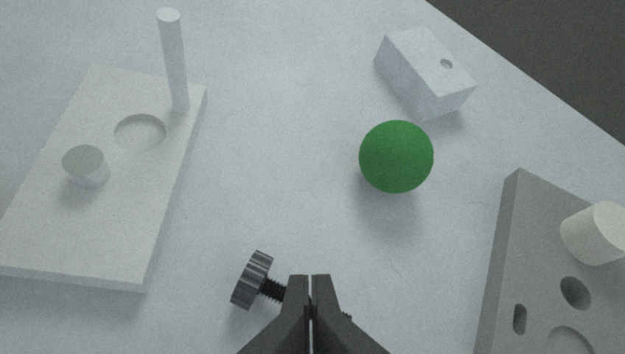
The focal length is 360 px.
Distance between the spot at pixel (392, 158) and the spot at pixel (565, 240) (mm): 131
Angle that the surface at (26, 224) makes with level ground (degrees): 0
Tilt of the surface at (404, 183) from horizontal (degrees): 77
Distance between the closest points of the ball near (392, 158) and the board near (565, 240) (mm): 64
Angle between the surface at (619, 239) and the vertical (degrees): 90
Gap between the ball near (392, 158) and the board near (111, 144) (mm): 105
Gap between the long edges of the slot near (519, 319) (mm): 8
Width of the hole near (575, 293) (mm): 21
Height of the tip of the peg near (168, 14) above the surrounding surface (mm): 66
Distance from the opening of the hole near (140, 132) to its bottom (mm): 5
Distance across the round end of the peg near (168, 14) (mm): 11
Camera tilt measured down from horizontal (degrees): 57
